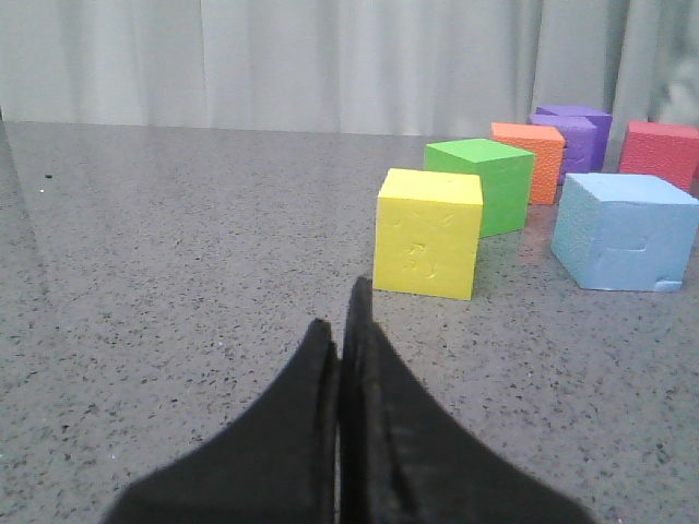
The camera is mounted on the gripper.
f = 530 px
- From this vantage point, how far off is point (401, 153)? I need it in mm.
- Approx. 653 millimetres.
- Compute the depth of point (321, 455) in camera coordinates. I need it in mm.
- Approx. 73 millimetres.
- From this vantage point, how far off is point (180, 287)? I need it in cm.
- Approx. 32.7 centimetres.
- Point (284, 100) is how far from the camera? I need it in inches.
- Approx. 28.9 inches.
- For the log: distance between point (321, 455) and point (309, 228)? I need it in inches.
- Approx. 13.8 inches.
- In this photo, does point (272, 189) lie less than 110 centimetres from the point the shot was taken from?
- Yes.
